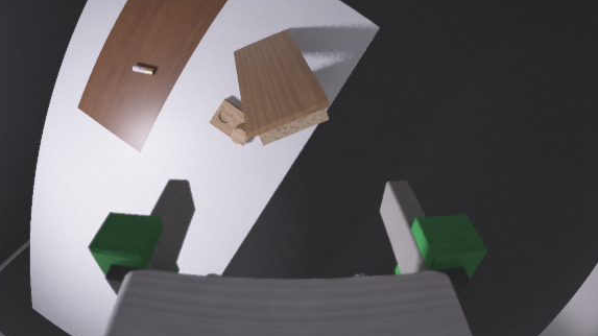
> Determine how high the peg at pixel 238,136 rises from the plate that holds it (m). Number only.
0.06
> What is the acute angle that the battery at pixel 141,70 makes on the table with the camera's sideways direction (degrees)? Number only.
18
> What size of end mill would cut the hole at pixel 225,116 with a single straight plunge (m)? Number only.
0.03
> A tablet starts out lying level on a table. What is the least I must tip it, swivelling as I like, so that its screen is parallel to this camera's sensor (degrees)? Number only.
19
